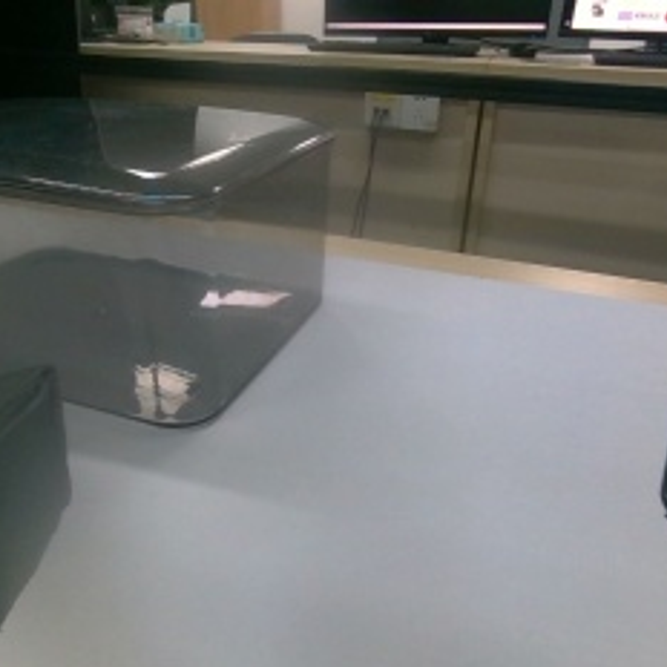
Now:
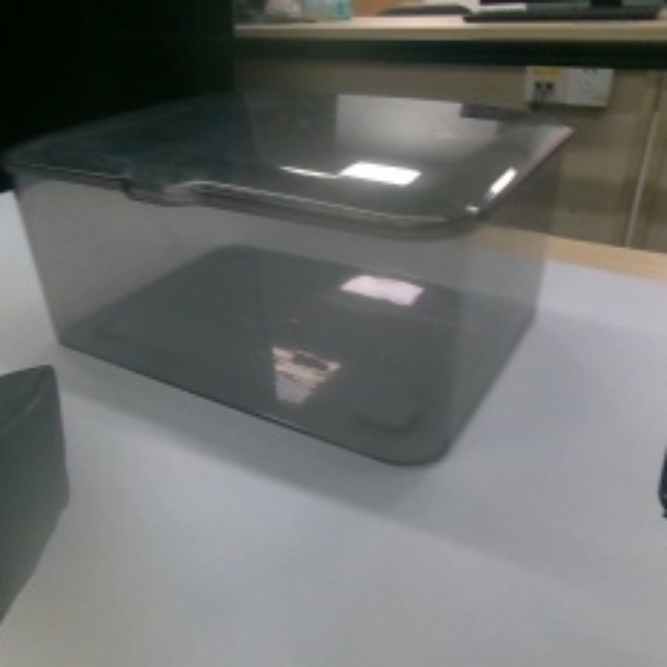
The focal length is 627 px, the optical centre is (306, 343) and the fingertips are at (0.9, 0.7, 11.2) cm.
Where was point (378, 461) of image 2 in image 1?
[150, 425]
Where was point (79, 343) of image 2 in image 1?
out of view
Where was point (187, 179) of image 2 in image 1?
out of view
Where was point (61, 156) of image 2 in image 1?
out of view
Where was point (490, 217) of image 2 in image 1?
[237, 197]
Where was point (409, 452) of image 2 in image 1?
[181, 416]
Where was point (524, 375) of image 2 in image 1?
[306, 351]
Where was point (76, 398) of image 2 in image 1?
out of view
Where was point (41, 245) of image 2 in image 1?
out of view
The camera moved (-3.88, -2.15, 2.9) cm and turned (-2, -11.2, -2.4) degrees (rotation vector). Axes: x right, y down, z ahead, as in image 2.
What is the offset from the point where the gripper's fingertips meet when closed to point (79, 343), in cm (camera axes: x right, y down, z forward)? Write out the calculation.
Match in image 1: out of view, so can't triangulate
Depth ≈ 32.5 cm
Right of the camera = (x - centre x) × depth / focal length = (79 - 306) × 32.5 / 627 = -11.8 cm
Down from the camera = (y - centre y) × depth / focal length = (343 - 343) × 32.5 / 627 = 0.0 cm
Offset = (right, down, depth) - fingertips = (-11.8, 0.0, 32.5) - (0.9, 0.7, 11.2) = (-12.7, -0.7, 21.3) cm
If I closed now, would that point be between the fingertips? no
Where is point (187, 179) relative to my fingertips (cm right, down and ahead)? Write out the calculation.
Match in image 1: out of view, so can't triangulate
Depth ≈ 23.4 cm
Right of the camera = (x - centre x) × depth / focal length = (187 - 306) × 23.4 / 627 = -4.4 cm
Down from the camera = (y - centre y) × depth / focal length = (179 - 343) × 23.4 / 627 = -6.1 cm
Offset = (right, down, depth) - fingertips = (-4.4, -6.1, 23.4) - (0.9, 0.7, 11.2) = (-5.3, -6.8, 12.2) cm
If I closed now, would that point be between the fingertips? no
